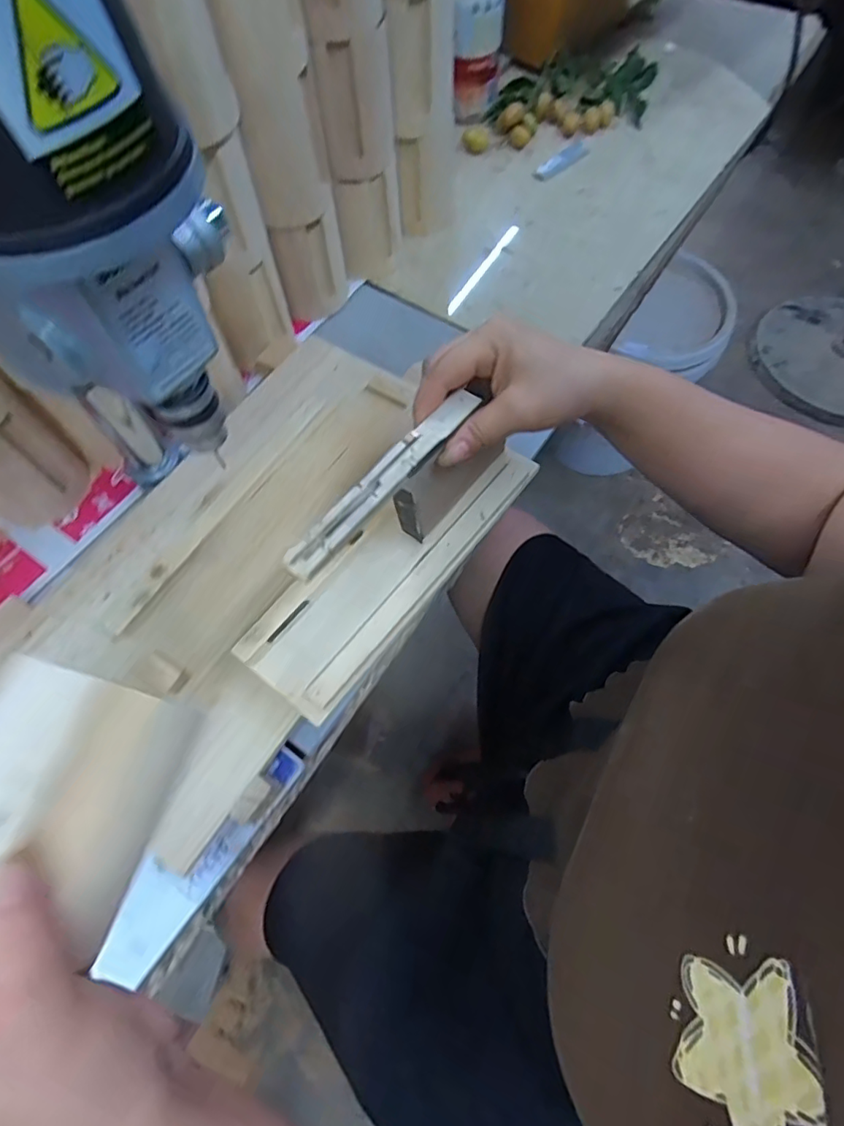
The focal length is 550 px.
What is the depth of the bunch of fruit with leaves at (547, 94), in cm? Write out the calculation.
Endpoints: (460, 139), (647, 101)
Actual size ~ 22.8 cm
Size in the image = sqrt((647 - 460)**2 + (139 - 101)**2) = 191 px
Distance from the camera = focal length * actual size / size in the image = 550 * 22.8 / 191 = 65.7 cm
